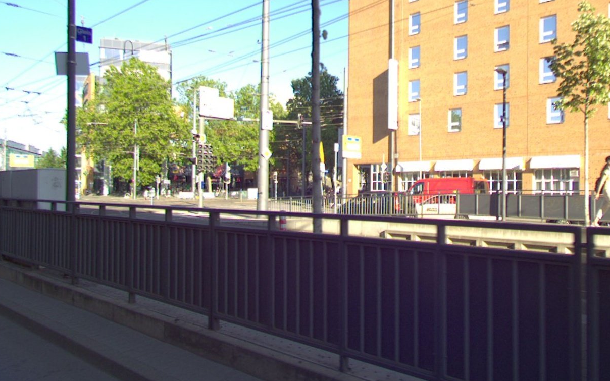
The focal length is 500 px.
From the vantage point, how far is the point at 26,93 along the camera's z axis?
23122mm

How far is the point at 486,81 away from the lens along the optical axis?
3646cm

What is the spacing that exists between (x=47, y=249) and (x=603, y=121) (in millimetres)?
32961

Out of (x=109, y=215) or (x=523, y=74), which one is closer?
(x=109, y=215)

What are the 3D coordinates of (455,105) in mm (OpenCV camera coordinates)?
(11759, -6417, 38422)

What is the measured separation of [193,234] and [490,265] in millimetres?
9849

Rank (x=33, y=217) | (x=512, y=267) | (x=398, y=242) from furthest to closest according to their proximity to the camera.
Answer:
(x=398, y=242)
(x=512, y=267)
(x=33, y=217)

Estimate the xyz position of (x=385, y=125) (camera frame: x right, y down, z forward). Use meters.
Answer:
(7.06, -5.57, 43.63)

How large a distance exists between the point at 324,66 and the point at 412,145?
38.1m

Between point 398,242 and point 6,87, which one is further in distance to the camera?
point 6,87

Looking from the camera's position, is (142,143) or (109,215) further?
(142,143)

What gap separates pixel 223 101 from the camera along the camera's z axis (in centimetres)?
2876

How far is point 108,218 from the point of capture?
5.47 metres

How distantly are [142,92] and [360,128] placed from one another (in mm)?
40740

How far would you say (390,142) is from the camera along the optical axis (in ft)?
142

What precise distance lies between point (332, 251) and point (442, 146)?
2999cm

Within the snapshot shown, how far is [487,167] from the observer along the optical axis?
36.0 meters

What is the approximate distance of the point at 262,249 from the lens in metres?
12.3

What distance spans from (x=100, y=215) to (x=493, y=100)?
1384 inches

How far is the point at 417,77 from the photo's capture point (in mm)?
41075

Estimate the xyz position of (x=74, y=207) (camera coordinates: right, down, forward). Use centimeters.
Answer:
(-269, 19, 614)

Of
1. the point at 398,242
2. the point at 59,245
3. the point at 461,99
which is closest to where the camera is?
the point at 59,245

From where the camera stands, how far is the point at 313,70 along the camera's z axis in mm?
4296
